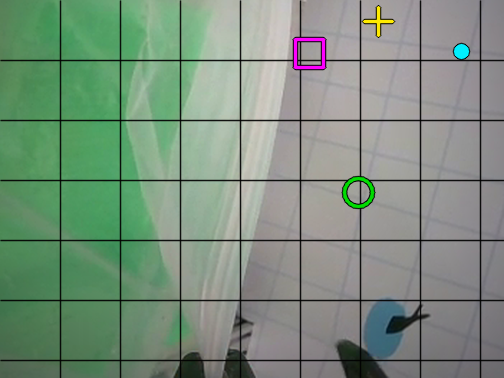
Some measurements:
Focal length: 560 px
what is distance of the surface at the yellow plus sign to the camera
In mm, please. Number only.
760
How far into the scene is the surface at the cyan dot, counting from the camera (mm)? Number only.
716
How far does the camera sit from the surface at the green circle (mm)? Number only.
772
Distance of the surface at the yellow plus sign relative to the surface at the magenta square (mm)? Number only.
101
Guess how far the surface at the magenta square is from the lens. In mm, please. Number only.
801
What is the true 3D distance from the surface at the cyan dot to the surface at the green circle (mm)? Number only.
217
